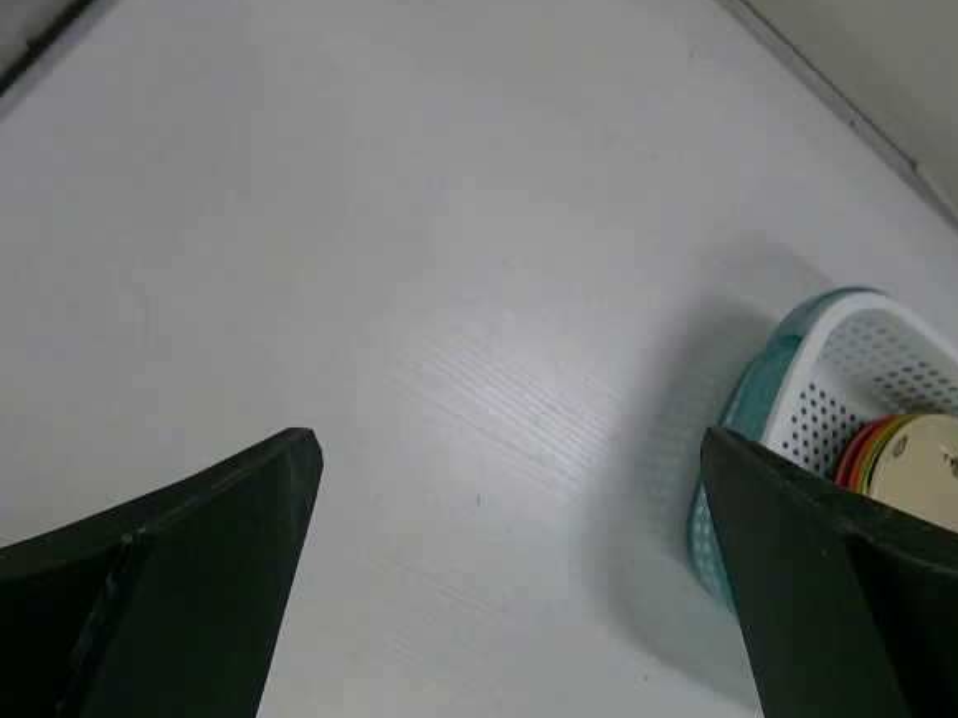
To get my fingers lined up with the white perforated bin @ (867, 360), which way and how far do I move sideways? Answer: 252 millimetres right or so.
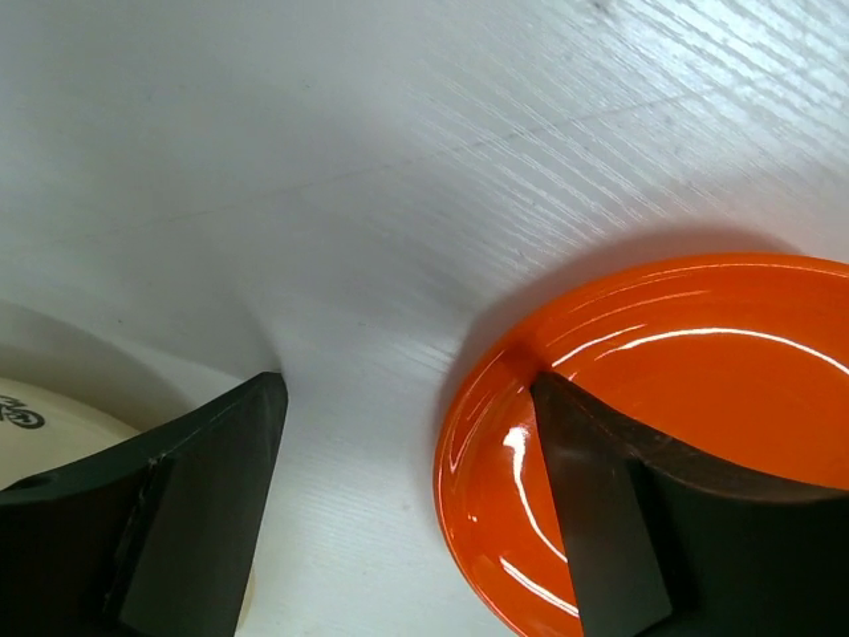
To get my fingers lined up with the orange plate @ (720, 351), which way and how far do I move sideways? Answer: 86 millimetres right or so.
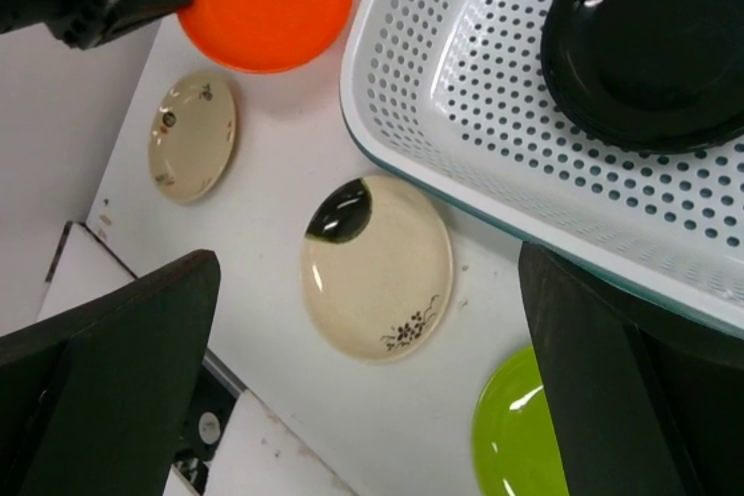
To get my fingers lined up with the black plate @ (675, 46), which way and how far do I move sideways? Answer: 182 millimetres right or so.
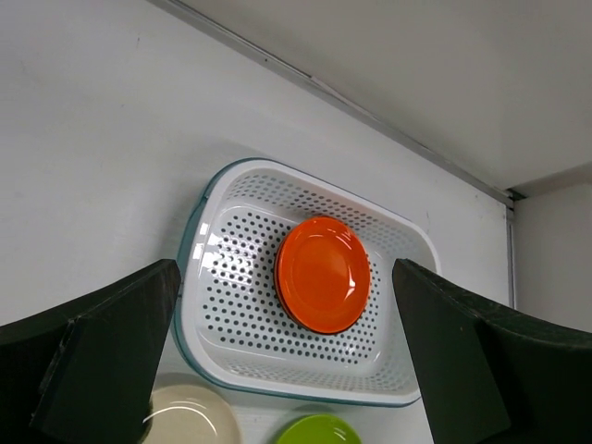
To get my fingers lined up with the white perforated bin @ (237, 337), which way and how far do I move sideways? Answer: 68 millimetres left or so.
